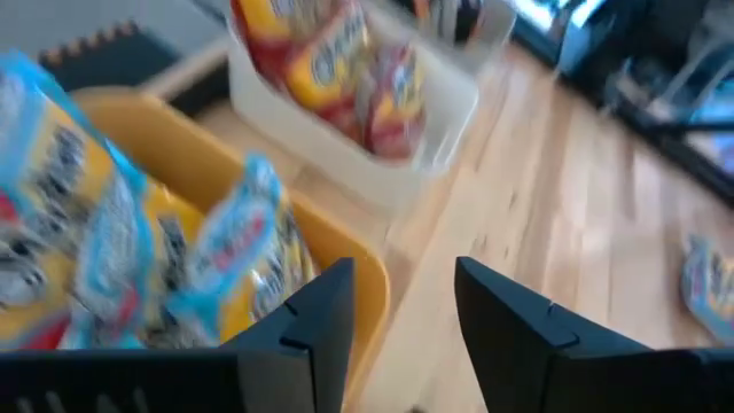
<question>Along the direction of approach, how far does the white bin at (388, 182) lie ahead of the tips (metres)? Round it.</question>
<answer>0.19</answer>
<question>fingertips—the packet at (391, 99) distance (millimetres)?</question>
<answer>218</answer>
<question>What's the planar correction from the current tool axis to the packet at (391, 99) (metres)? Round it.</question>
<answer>right by 0.01, then up by 0.04</answer>
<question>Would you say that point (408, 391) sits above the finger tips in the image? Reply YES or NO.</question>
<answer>NO</answer>
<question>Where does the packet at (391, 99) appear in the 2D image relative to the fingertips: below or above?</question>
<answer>above</answer>
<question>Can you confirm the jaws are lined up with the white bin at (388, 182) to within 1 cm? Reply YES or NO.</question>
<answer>NO</answer>
